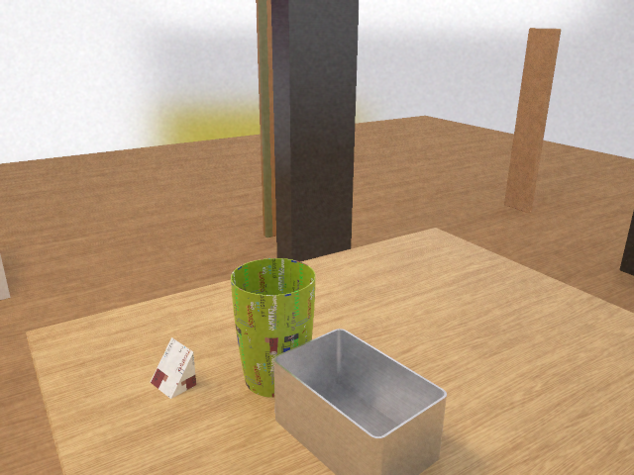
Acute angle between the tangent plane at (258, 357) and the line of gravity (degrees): 5°
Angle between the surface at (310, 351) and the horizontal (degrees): 90°
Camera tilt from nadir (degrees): 68°
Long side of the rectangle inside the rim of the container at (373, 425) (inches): 5.9 inches
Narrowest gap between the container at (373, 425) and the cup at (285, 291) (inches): 0.4 inches
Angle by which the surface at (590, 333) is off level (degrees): 0°
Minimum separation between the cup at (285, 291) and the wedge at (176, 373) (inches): 2.0 inches
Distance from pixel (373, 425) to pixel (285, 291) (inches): 7.3 inches
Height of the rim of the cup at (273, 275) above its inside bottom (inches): 5.2 inches
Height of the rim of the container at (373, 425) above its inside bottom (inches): 2.9 inches
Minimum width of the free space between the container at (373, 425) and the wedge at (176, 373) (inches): 4.4 inches
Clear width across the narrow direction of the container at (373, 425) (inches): 3.7 inches
